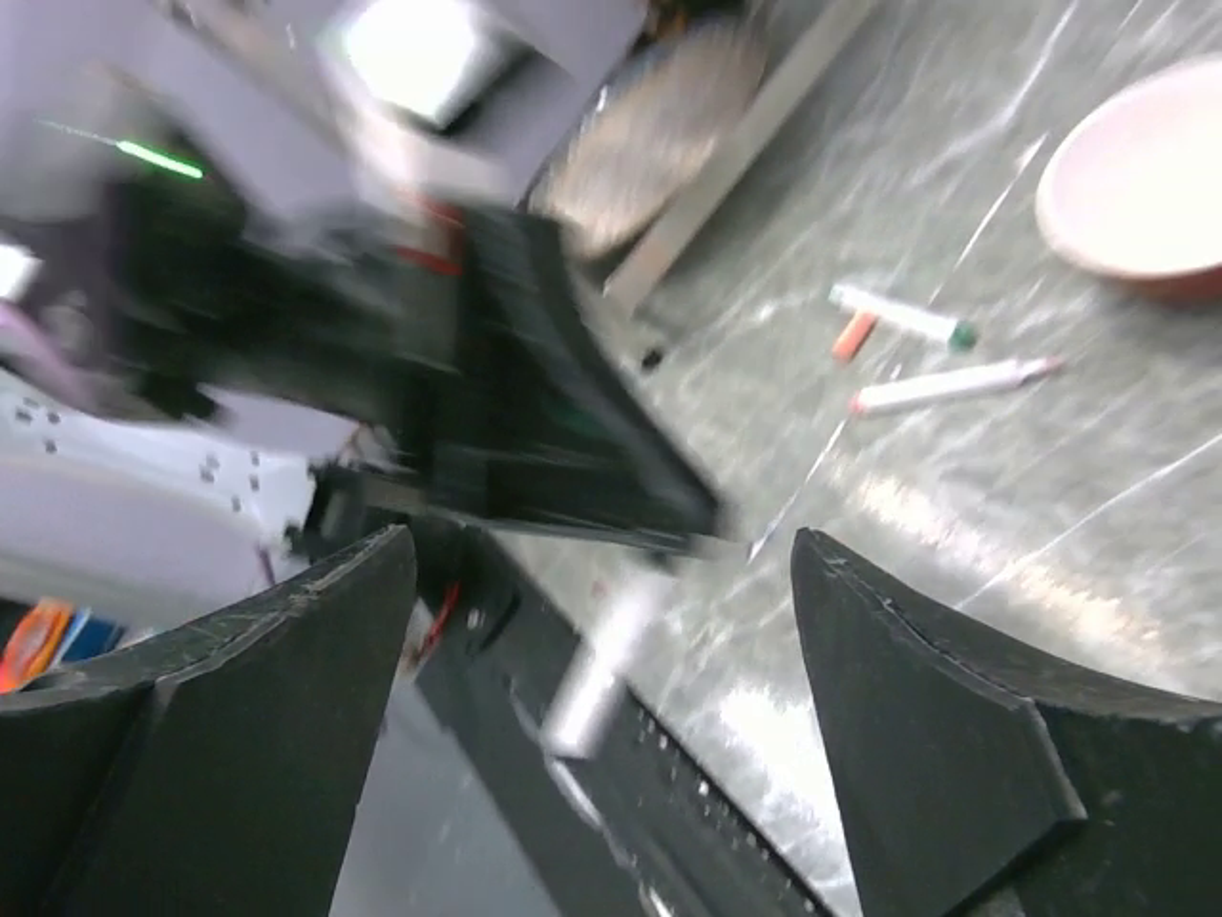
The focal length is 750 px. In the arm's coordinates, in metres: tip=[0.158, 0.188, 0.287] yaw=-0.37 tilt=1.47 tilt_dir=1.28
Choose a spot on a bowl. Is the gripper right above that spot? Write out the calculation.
Bowl: pixel (1131, 186)
Going straight down, the gripper lands at: (1010, 756)
Gap right in the image ≈ 0.133 m
Gap up in the image ≈ 0.252 m
Image right, in the arm's axes = (cos(yaw), sin(yaw)) = (cos(-0.37), sin(-0.37)) = (0.932, -0.362)
Image up, in the arm's axes = (-sin(yaw), cos(yaw)) = (0.362, 0.932)
Move = gap right · image right + gap up · image up = 0.133 · (0.932, -0.362) + 0.252 · (0.362, 0.932) = (0.215, 0.187) m
Goal = tip + move = (0.158, 0.188) + (0.215, 0.187) = (0.373, 0.375) m
Distance to move = √(0.215² + 0.187²) = 0.285 m
Lined up (within 0.02 m)? 0.285 ≥ 0.02, so no
